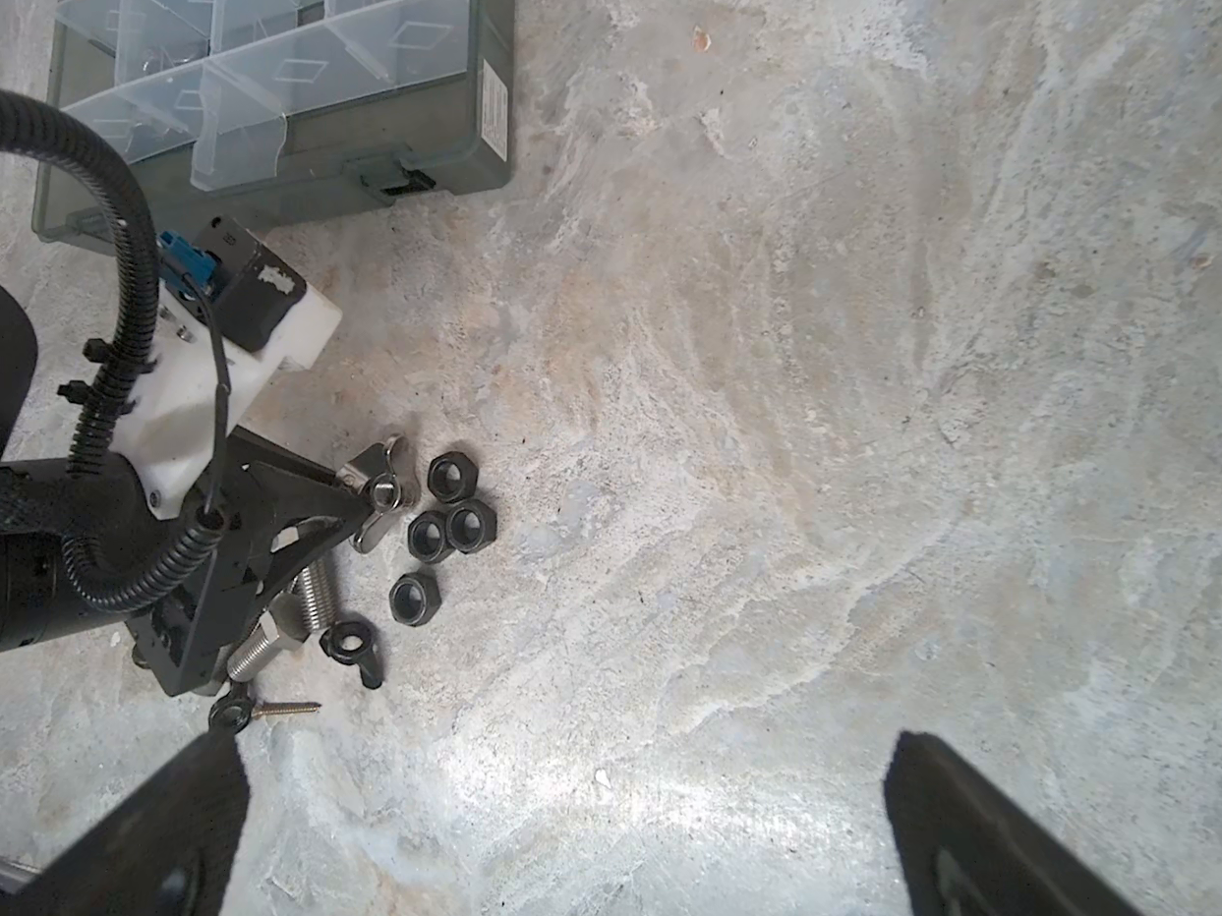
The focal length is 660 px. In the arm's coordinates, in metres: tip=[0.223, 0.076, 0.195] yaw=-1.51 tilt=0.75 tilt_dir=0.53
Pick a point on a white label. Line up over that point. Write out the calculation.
White label: at (492, 109)
Going straight down, the gripper lands at: (737, 613)
Error right in the picture ≈ -0.093 m
Error up in the picture ≈ 0.207 m
Picture right, in the arm's axes = (cos(yaw), sin(yaw)) = (cos(-1.51), sin(-1.51)) = (0.061, -0.998)
Picture up, in the arm's axes = (-sin(yaw), cos(yaw)) = (0.998, 0.061)
Move = error right × picture right + error up × picture up = -0.093 × (0.061, -0.998) + 0.207 × (0.998, 0.061) = (0.201, 0.105) m
Target = tip + move = (0.223, 0.076) + (0.201, 0.105) = (0.424, 0.181) m
Length of the move = √(0.201² + 0.105²) = 0.227 m
Lined up already (within 0.02 m)? 0.227 ≥ 0.02, so no
